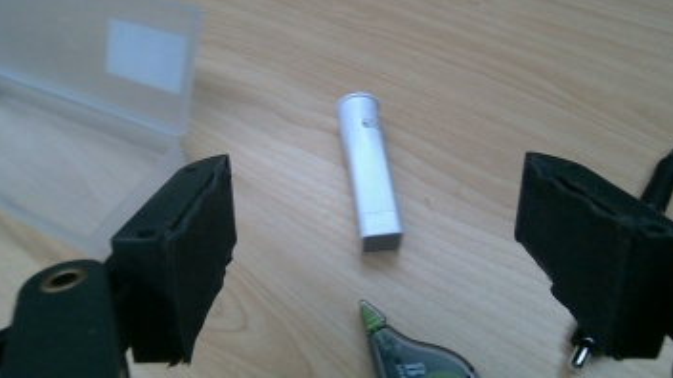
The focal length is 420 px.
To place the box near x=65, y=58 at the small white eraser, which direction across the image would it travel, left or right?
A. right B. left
A
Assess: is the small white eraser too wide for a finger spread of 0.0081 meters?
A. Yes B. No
A
